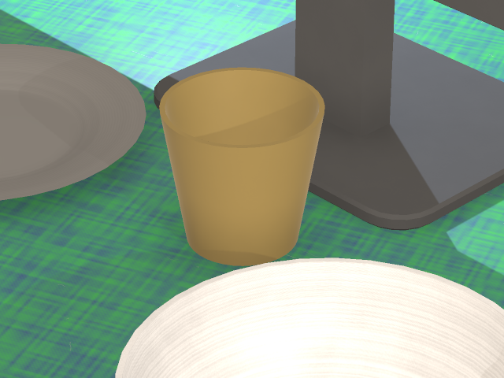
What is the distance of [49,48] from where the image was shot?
124.2 cm

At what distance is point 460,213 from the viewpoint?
3.618ft

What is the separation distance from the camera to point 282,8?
1323mm

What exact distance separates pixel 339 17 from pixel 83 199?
179 mm

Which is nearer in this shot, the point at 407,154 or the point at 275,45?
the point at 407,154

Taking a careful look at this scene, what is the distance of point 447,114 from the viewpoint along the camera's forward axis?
3.868 feet

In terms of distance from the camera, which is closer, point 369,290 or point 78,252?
point 369,290

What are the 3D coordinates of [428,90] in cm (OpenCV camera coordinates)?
(10.8, -6.0, 120.5)

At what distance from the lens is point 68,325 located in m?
1.01

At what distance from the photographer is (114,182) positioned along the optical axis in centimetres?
113.1

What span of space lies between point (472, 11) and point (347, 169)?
0.380 ft

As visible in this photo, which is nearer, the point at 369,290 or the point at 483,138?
the point at 369,290

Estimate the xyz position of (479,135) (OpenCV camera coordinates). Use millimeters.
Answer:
(133, -32, 1158)

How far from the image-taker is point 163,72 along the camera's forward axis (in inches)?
49.04

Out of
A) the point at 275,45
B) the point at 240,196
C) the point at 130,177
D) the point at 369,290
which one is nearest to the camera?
the point at 369,290

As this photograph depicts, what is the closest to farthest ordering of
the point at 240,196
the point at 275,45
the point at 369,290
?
the point at 369,290 < the point at 240,196 < the point at 275,45

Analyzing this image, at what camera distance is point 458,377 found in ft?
3.01

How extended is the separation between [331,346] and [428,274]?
6.0 centimetres

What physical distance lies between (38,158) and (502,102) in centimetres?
28.1

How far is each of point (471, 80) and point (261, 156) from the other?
0.815ft

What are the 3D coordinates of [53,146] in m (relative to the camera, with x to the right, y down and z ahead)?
(-0.117, -0.025, 1.158)

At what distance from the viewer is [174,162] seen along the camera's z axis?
1.04m

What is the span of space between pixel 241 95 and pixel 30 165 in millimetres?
140
